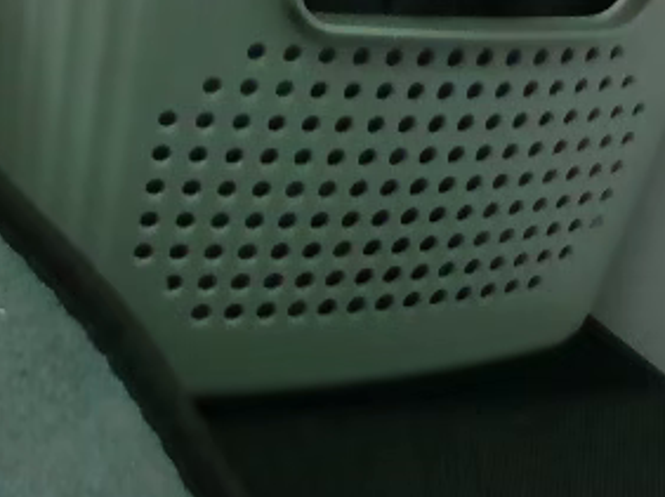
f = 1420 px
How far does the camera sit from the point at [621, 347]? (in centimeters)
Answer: approximately 53.1 centimeters
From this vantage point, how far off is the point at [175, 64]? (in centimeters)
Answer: approximately 36.1 centimeters
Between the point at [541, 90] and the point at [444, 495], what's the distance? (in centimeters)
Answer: approximately 12.2 centimeters
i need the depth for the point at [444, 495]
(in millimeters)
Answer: approximately 419 millimeters
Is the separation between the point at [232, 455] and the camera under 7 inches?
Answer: no
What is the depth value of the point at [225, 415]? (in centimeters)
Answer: approximately 43.1 centimeters
